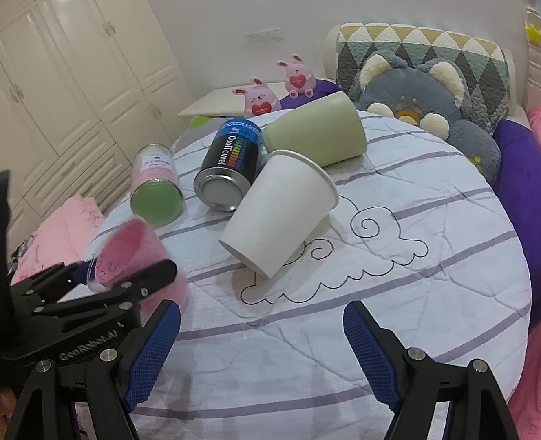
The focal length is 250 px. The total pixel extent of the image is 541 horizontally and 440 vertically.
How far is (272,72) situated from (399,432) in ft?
5.296

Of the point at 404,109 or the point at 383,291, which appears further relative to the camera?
the point at 404,109

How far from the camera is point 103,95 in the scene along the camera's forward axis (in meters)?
1.374

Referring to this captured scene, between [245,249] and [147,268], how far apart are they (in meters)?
0.070

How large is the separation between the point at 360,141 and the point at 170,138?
201.3 centimetres

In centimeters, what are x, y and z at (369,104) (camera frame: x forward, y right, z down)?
(71.5, 32.4, -37.9)

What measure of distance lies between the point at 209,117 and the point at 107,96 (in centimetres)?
90.4

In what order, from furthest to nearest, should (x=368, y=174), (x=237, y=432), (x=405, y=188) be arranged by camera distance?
(x=368, y=174), (x=405, y=188), (x=237, y=432)

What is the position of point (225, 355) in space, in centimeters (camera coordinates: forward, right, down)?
(17.0, -3.4, 10.3)

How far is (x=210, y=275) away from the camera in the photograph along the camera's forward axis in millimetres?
230

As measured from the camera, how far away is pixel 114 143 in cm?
157.2

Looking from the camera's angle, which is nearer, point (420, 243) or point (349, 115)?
point (420, 243)

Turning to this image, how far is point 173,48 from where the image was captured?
1605 mm

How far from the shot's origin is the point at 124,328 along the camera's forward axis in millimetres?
102

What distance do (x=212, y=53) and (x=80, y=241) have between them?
1477mm

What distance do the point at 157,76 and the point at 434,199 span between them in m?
2.114

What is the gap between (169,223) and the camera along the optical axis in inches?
11.97

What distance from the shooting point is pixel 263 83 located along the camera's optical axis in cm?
67.0

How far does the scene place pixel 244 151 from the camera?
0.889 feet

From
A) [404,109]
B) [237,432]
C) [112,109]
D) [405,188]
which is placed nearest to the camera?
[237,432]

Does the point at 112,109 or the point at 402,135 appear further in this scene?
the point at 112,109

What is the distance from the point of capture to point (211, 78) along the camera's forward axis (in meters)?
1.676

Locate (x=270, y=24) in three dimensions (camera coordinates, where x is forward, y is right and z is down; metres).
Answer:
(1.060, 0.015, -1.065)
